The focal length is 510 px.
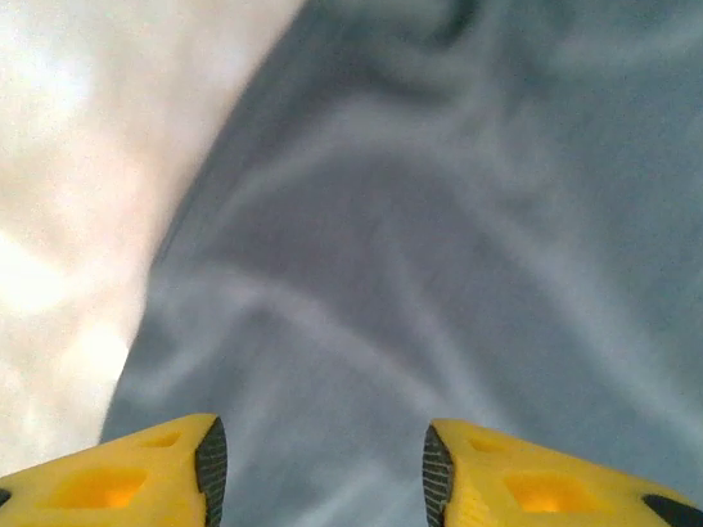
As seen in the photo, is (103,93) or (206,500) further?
(103,93)

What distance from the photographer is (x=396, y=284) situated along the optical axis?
0.585ft

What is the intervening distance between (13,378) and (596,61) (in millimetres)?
219

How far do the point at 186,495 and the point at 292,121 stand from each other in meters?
0.113

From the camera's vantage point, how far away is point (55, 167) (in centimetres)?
13.9

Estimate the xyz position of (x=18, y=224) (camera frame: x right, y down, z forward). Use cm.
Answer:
(-9.7, -1.1, 14.0)

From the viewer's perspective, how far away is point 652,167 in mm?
194

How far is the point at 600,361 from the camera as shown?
0.699 ft

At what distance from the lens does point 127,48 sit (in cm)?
13.6

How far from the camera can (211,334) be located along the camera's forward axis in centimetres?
16.5

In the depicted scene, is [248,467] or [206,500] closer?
[206,500]

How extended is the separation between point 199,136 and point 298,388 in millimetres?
92

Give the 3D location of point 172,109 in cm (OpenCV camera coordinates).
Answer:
(-5.2, -4.5, 14.3)

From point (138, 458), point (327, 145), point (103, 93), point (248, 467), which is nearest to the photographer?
point (138, 458)

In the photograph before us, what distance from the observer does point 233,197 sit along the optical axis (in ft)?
0.509

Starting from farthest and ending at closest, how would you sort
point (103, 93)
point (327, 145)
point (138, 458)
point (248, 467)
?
point (248, 467) → point (327, 145) → point (103, 93) → point (138, 458)

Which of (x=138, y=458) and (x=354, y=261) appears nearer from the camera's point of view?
(x=138, y=458)

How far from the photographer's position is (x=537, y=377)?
20.7cm

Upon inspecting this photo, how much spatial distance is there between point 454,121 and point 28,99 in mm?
128

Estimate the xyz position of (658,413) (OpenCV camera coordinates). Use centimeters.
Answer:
(13.5, 6.6, 23.0)

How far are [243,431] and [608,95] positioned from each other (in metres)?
0.175

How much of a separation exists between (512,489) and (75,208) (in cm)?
13.5

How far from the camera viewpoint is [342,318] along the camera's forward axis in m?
0.176
